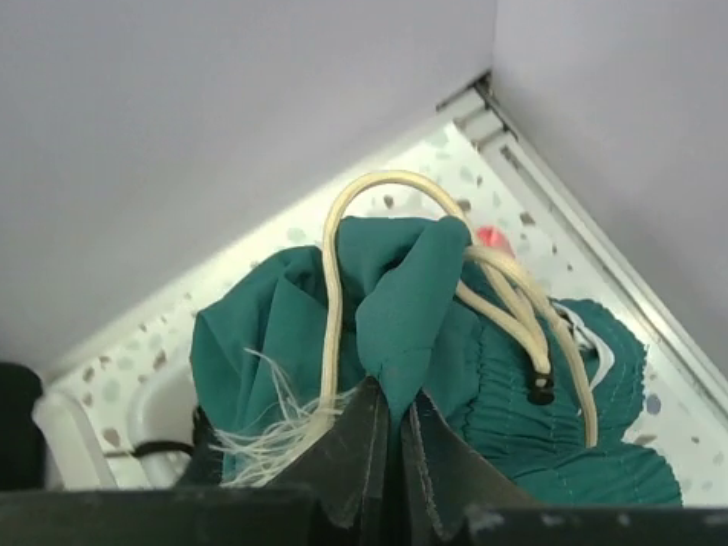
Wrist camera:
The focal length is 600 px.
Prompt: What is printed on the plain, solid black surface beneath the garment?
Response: The surface beneath the garment is not solid black; it is white with scattered speckles.

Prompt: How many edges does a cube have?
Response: A cube has twelve edges.

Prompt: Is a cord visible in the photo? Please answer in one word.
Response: Yes

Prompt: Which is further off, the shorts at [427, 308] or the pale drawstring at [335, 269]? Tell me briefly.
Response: It would be the pale drawstring.

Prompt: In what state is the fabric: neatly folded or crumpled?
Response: Crumpled and bunched up

